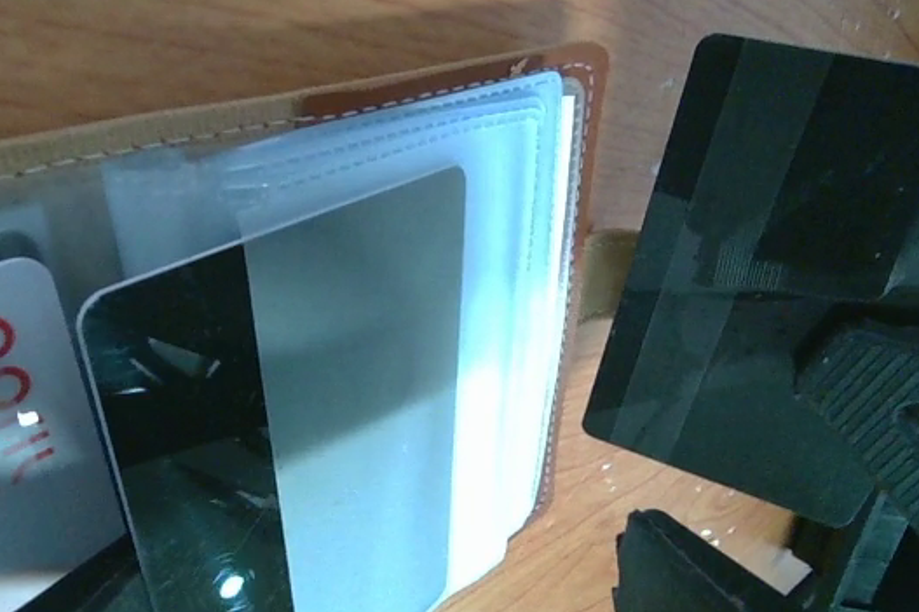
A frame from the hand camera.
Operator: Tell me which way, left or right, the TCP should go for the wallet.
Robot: Left
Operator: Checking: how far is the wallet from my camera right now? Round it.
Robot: 3in
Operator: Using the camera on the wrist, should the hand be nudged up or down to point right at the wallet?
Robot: Up
